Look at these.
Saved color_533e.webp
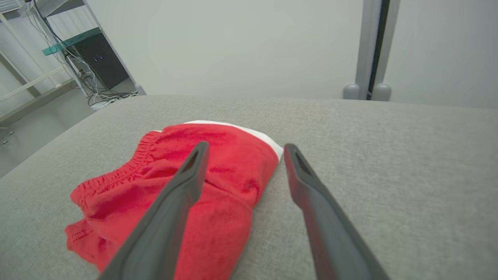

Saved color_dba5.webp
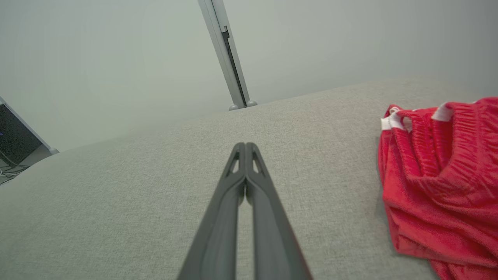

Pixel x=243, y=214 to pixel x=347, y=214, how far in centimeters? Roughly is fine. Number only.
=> 10
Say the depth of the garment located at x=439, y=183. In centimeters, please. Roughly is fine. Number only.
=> 11
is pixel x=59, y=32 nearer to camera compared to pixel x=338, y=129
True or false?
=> False.
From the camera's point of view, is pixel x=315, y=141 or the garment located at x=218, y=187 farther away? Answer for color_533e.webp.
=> pixel x=315, y=141
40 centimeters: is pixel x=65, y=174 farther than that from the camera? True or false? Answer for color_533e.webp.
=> False.
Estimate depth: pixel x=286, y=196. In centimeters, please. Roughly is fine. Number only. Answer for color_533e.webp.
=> 16
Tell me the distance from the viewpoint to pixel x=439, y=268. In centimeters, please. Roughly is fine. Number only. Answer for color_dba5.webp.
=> 12
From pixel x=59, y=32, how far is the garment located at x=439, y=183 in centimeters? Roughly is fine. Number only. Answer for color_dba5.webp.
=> 96
